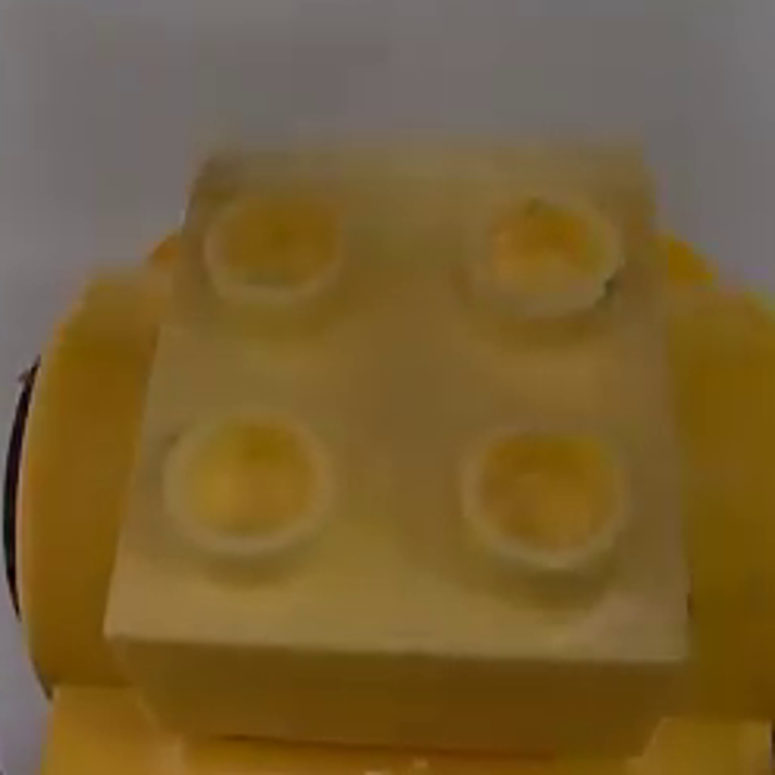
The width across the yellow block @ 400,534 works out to 1.4 in.
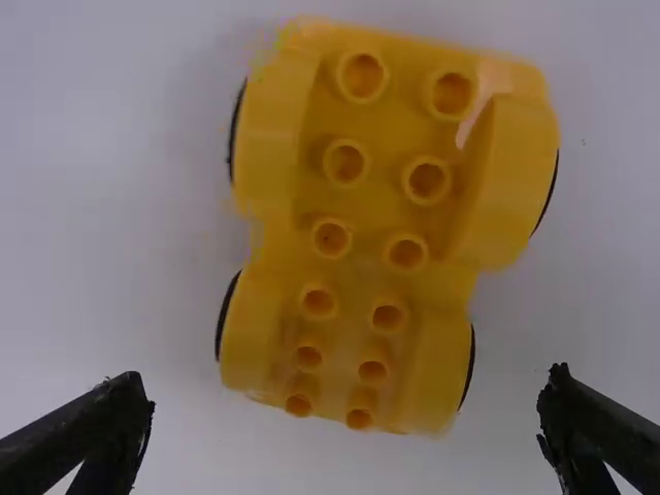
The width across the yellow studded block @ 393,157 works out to 2.2 in.
